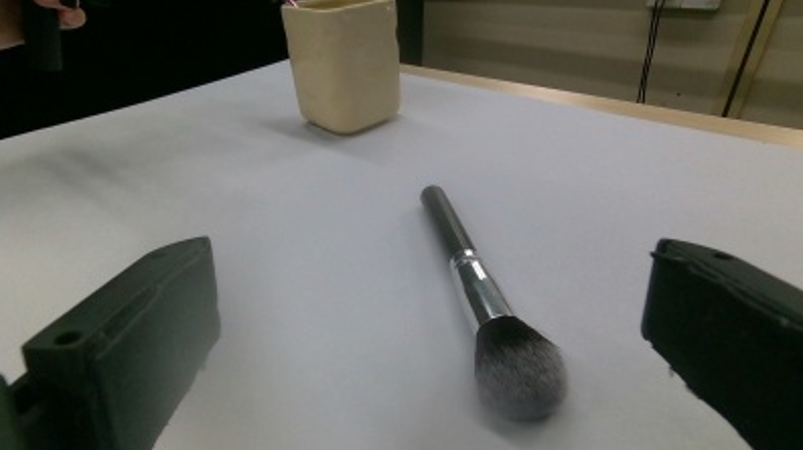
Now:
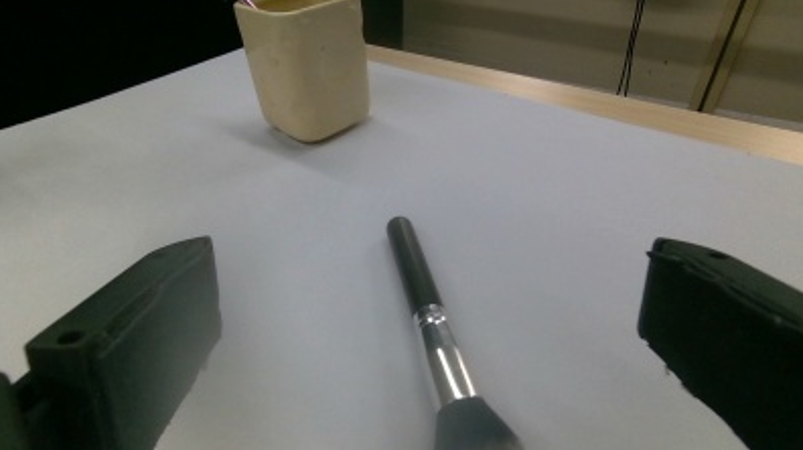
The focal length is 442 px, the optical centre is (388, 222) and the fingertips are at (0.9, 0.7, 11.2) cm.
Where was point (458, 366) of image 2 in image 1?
[494, 294]
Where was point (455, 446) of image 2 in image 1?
[495, 350]
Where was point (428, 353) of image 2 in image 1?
[465, 287]
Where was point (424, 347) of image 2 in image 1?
[461, 283]
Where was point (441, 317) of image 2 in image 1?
[475, 260]
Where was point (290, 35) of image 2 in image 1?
[333, 30]
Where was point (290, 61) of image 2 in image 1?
[332, 55]
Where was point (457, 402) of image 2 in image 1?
[494, 320]
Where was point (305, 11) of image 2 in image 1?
[347, 8]
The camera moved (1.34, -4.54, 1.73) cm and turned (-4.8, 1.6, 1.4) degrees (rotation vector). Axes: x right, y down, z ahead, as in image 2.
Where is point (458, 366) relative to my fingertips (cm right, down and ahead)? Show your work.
Match in image 1: (494, 294)
Lens distortion: small
With the camera's turn undone = (494, 294) rotated by (4.8, -1.6, -1.4) degrees = (481, 254)
Disparity in y = 254 - 366 = -112 px
Pixels from centre = 254 - 222 = 32 px
Depth = (focal length × move down - pixels from centre × move ahead) / disparity = (442 × (-4.54) - 32 × 1.73) / (-112) = (-2006.68 - 55.36) / (-112) = -2062.04 / (-112) = 18.4 cm
Right of the camera = (x - centre x) × depth / focal length = (458 - 388) × 18.4 / 442 = 2.9 cm
Down from the camera = (y - centre y) × depth / focal length = (366 - 222) × 18.4 / 442 = 6.0 cm
Offset = (right, down, depth) - fingertips = (2.9, 6.0, 18.4) - (0.9, 0.7, 11.2) = (2.0, 5.3, 7.2) cm
Between the fingers? no
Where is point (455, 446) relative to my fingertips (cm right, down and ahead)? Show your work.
Match in image 1: (495, 350)
Lens distortion: small
With the camera's turn undone = (495, 350) rotated by (4.8, -1.6, -1.4) degrees = (483, 308)
Disparity in y = 308 - 446 = -138 px
Pixels from centre = 308 - 222 = 86 px
Depth = (focal length × move down - pixels from centre × move ahead) / disparity = (442 × (-4.54) - 86 × 1.73) / (-138) = (-2006.68 - 148.78) / (-138) = -2155.46 / (-138) = 15.6 cm
Right of the camera = (x - centre x) × depth / focal length = (455 - 388) × 15.6 / 442 = 2.4 cm
Down from the camera = (y - centre y) × depth / focal length = (446 - 222) × 15.6 / 442 = 7.9 cm
Offset = (right, down, depth) - fingertips = (2.4, 7.9, 15.6) - (0.9, 0.7, 11.2) = (1.5, 7.2, 4.4) cm
Between the fingers? no
